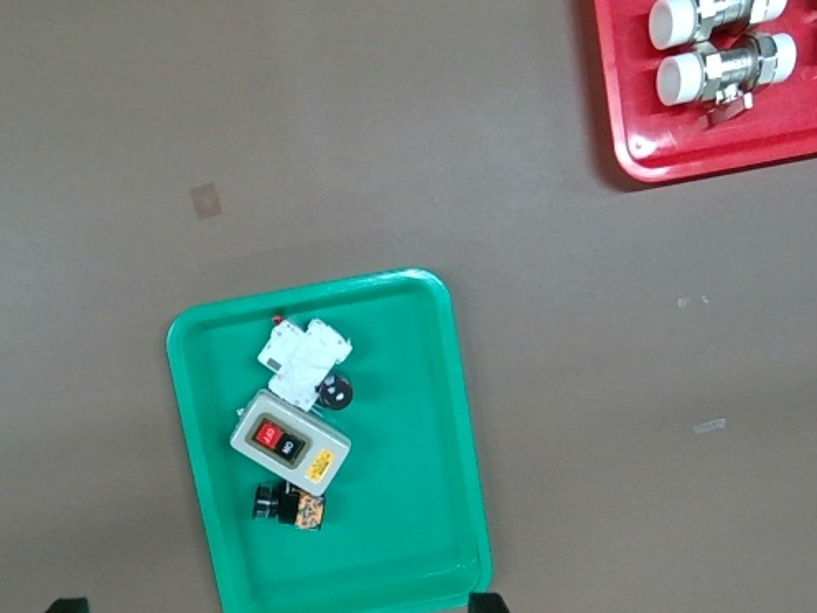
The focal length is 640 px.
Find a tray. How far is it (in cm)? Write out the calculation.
Location: (401, 549)
Edge pixels: (194, 481), (469, 430)
Span in pixels = √((469 - 194)² + (481 - 430)²) = 280 px
Real span ≈ 26.2 cm
Depth = focal length · real span / span in pixels = 640 · 26.2 / 280 = 59.9 cm
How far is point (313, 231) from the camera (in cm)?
59.8
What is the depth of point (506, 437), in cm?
62.7
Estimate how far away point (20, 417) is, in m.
0.61
